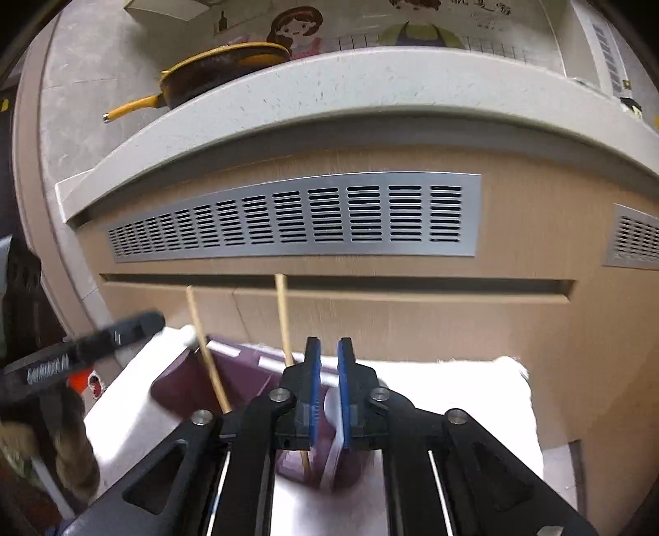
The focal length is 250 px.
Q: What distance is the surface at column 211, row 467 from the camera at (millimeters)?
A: 53
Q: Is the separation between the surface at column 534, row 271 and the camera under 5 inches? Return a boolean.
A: False
